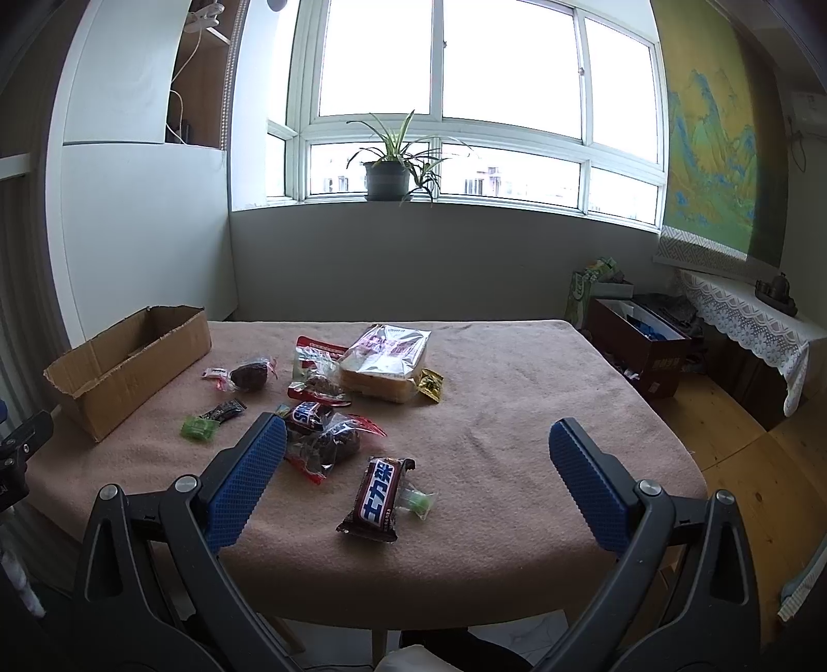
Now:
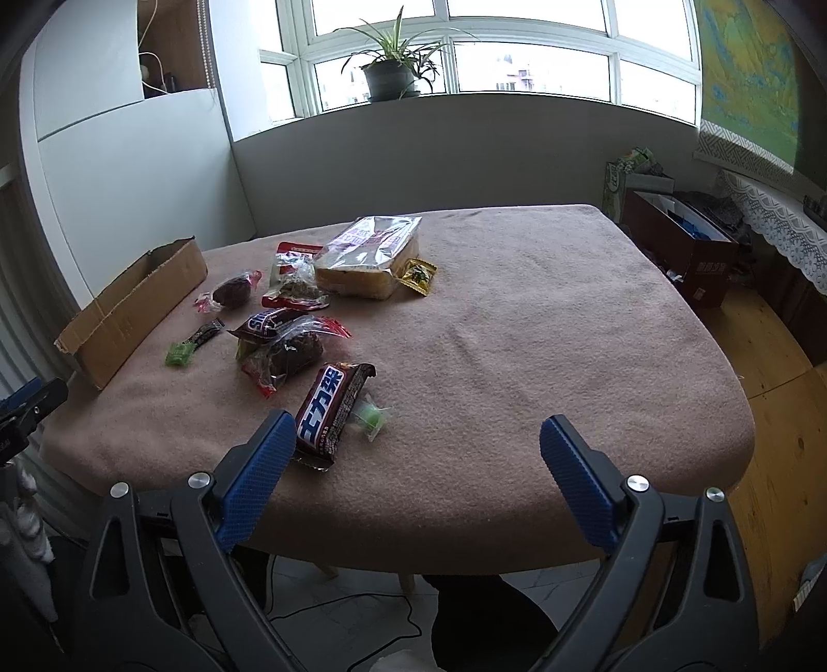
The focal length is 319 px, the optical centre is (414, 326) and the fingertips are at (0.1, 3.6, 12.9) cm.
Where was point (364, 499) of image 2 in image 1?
[423, 563]
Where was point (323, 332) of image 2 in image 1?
[361, 429]
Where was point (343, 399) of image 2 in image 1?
[397, 488]
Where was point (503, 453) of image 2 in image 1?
[524, 521]
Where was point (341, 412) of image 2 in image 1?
[397, 497]
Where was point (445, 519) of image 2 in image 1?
[489, 571]
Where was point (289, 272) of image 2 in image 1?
[312, 367]
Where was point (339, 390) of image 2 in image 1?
[393, 480]
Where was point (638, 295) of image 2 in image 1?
[607, 400]
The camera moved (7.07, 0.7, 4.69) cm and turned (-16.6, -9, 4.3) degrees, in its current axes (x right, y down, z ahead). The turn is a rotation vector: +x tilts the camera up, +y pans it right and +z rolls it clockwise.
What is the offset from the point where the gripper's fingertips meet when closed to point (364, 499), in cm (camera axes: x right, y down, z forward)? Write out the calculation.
Same point in image 1: (423, 563)
Lens distortion: too large to triangulate
Estimated depth ~ 14.9 cm
Right of the camera ~ -2.7 cm
Down from the camera ~ 9.1 cm
Offset = (right, down, depth) - fingertips = (-2.7, 9.1, 14.9) - (0.1, 3.6, 12.9) = (-2.8, 5.5, 2.0) cm
Between the fingers? no
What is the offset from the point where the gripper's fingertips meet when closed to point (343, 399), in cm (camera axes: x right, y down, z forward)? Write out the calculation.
Same point in image 1: (397, 488)
Lens distortion: small
Corrected for the turn = (397, 488) rotated by (16.6, 9, -4.3) degrees = (455, 384)
Disparity in x = 455 - 343 = 112 px
Pixels from centre = 455 - 414 = 41 px
Depth = (focal length * move right - pixels from centre * move ahead) / disparity = (319 * 7.07 - 41 * 4.69) / 112 = (2255.33 - 192.29) / 112 = 2063.04 / 112 = 18.4 cm
Right of the camera ~ -4.3 cm
Down from the camera ~ 4.4 cm
Offset = (right, down, depth) - fingertips = (-4.3, 4.4, 18.4) - (0.1, 3.6, 12.9) = (-4.4, 0.8, 5.5) cm
Between the fingers? no
